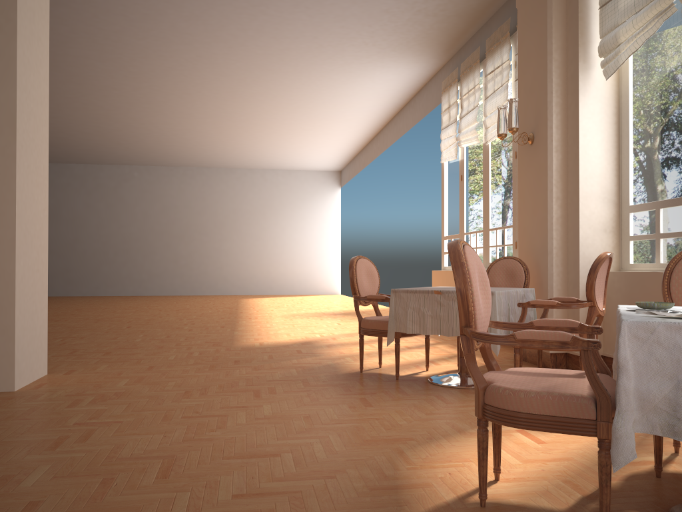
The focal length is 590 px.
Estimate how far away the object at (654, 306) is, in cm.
197.7
